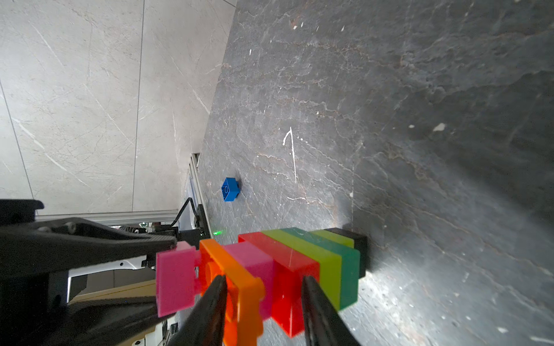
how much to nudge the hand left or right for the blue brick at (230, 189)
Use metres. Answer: 0.072 to the left
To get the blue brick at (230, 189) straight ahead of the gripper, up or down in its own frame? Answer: down
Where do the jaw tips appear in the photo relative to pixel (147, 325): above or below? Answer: above
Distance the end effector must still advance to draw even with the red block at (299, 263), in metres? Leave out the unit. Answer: 0.020
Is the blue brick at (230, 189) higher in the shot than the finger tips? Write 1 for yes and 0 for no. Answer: 1
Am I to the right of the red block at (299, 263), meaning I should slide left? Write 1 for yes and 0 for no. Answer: 0
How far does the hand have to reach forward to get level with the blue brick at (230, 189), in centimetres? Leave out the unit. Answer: 24.7
